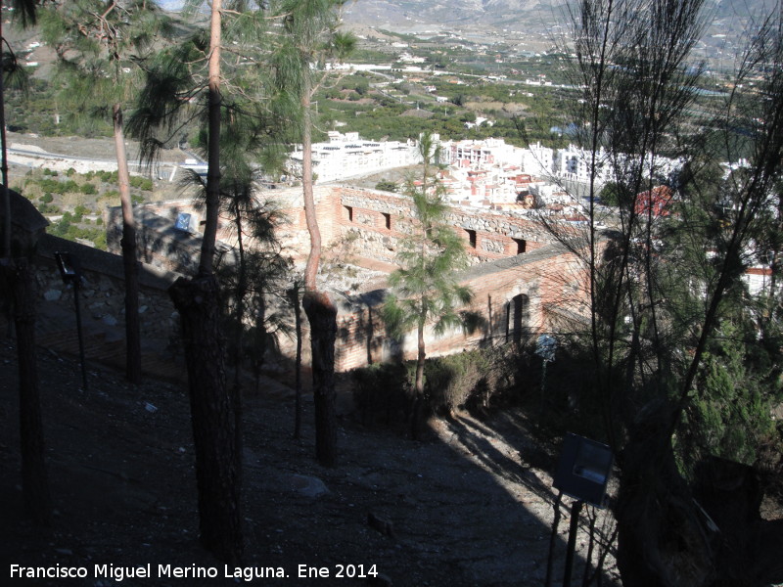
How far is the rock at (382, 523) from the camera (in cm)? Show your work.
Edges: (366, 517), (394, 533)
Physical span: about 28.9 cm
Span in pixels = sqrt((394 - 366)^2 + (533 - 517)^2) = 32 px
Focal length: about 780 px
Depth = focal length * physical span / span in pixels = 780 * 28.9 / 32 = 704.4 cm
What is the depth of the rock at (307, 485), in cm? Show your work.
Edges: (291, 483), (329, 490)
Physical span: about 37.1 cm
Span in pixels = sqrt((329 - 291)^2 + (490 - 483)^2) = 39 px
Depth = focal length * physical span / span in pixels = 780 * 37.1 / 39 = 742.0 cm
